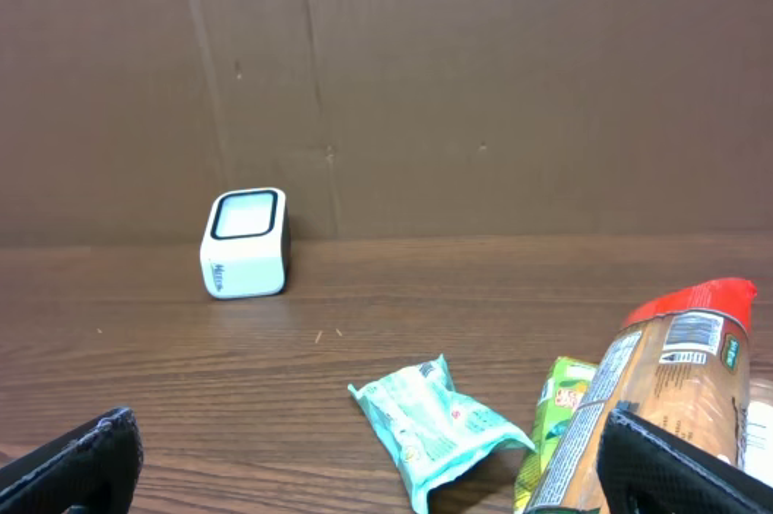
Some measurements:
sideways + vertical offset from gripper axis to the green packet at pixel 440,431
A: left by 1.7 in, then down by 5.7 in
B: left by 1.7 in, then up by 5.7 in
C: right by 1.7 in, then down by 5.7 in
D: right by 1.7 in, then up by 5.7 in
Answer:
C: right by 1.7 in, then down by 5.7 in
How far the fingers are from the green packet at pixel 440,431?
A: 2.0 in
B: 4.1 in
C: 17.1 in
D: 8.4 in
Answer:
D: 8.4 in
